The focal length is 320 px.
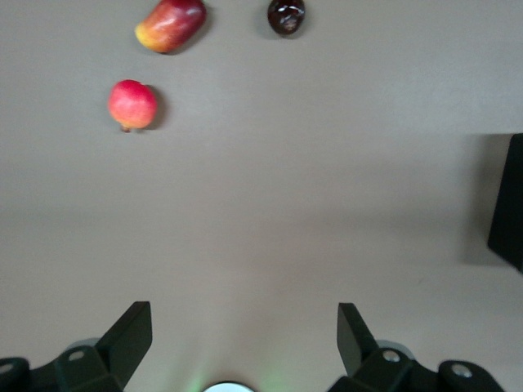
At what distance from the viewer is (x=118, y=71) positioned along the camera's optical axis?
1.857 feet

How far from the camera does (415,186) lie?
59.1 cm

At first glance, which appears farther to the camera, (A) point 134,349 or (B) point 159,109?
(B) point 159,109

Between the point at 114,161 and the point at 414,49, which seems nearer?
the point at 414,49

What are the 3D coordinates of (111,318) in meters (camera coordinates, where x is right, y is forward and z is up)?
(-0.332, 0.683, -0.258)

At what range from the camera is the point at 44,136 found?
598 millimetres

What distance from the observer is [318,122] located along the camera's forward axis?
22.53 inches

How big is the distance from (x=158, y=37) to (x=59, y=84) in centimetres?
22.3

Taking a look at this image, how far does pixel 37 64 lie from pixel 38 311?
51.2cm

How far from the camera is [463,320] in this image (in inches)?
25.56

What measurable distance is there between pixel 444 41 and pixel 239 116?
0.371m

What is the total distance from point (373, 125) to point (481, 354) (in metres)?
0.541

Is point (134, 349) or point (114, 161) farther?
point (114, 161)

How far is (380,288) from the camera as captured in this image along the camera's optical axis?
64.0cm

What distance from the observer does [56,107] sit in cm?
58.5

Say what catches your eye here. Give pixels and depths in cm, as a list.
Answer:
- pomegranate [131, 106]: 51.3 cm
- box [510, 205]: 55.1 cm

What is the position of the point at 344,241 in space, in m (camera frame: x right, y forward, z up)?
(0.157, 0.621, -0.082)

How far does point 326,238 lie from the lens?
621 mm
